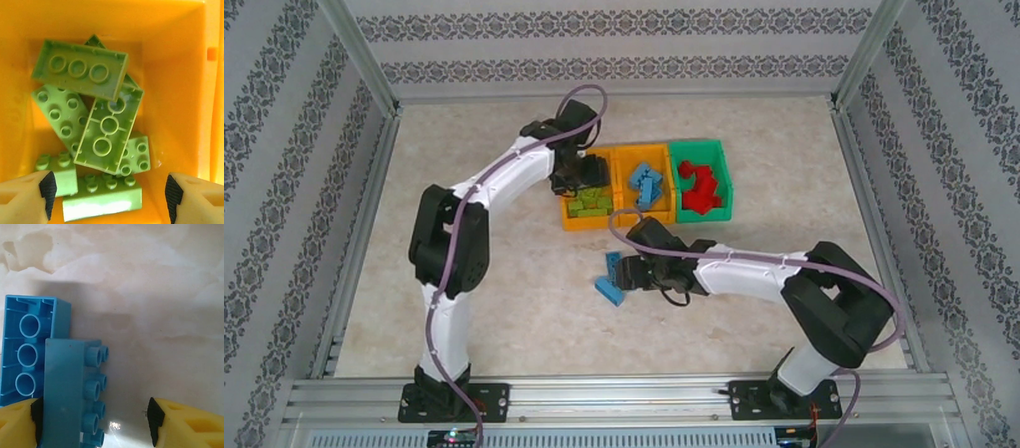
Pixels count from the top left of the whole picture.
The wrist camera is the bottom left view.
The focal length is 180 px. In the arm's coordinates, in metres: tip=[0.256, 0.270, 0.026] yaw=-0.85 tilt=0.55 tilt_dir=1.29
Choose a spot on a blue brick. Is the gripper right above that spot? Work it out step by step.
Blue brick: at (64, 392)
Where the gripper would land: (96, 407)
Offset right in the picture ~ -0.011 m
Offset up in the picture ~ 0.011 m
Picture right, in the arm's axes = (cos(yaw), sin(yaw)) = (cos(-0.85), sin(-0.85)) = (0.660, -0.751)
Picture up, in the arm's axes = (-sin(yaw), cos(yaw)) = (0.751, 0.660)
Move = offset right * picture right + offset up * picture up = -0.011 * (0.660, -0.751) + 0.011 * (0.751, 0.660) = (0.001, 0.016) m
New position = tip + move = (0.256, 0.270) + (0.001, 0.016) = (0.257, 0.286) m
Length of the move = sqrt(0.001**2 + 0.016**2) = 0.016 m
Lined up (within 0.02 m)? 0.016 < 0.02, so yes
